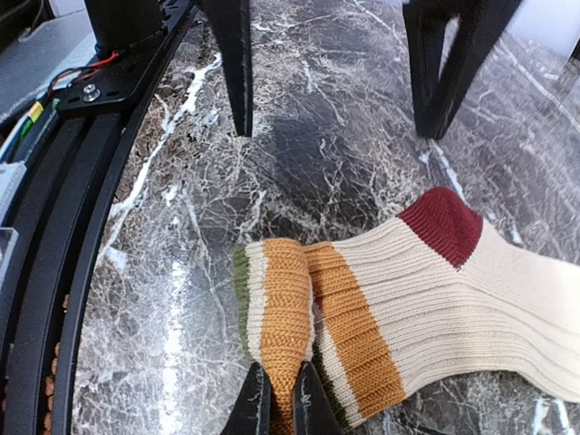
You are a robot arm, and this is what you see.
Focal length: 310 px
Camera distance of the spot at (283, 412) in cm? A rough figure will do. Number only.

7

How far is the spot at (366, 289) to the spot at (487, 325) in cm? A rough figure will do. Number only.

6

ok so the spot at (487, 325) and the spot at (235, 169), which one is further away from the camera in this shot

spot at (235, 169)

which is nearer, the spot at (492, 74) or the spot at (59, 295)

spot at (59, 295)

